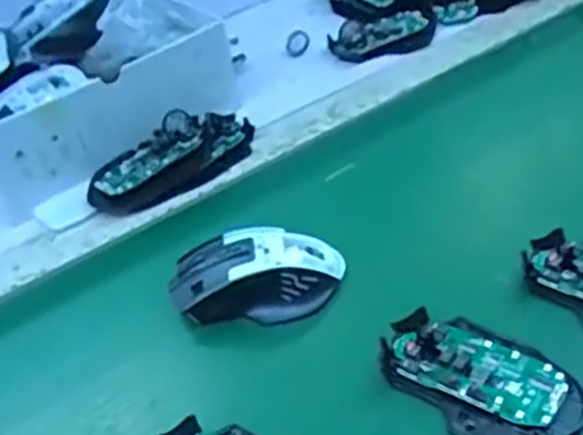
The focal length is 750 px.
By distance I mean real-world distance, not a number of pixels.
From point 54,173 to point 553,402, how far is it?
16.74 inches

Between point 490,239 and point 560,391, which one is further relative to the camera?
point 490,239

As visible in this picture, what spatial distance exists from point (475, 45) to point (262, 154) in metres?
0.27

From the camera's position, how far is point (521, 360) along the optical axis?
1.380 ft

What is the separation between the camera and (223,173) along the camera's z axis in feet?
2.05

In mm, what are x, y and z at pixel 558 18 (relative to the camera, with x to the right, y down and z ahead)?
(277, -207, 775)

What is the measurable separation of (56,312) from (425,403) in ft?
0.88

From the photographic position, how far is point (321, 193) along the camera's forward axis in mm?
589

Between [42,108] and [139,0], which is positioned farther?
[139,0]

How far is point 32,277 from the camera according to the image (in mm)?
562

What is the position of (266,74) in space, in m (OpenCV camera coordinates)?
(-0.025, -0.143, 0.754)

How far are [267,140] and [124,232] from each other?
0.499 feet

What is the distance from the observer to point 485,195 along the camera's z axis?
577 mm

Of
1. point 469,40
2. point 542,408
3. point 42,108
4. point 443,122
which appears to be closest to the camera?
point 542,408

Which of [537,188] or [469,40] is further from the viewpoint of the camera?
[469,40]

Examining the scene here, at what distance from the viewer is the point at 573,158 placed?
1.962ft

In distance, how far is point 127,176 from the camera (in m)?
0.61

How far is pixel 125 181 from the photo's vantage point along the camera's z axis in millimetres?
603

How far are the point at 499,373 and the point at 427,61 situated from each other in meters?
0.41

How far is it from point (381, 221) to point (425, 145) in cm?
10.6

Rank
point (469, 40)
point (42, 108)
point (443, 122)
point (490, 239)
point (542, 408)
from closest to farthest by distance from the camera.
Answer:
1. point (542, 408)
2. point (490, 239)
3. point (42, 108)
4. point (443, 122)
5. point (469, 40)

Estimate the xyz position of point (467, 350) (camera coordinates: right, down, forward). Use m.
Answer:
(0.102, 0.077, 0.429)

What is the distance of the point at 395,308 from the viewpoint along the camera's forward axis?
0.47 meters
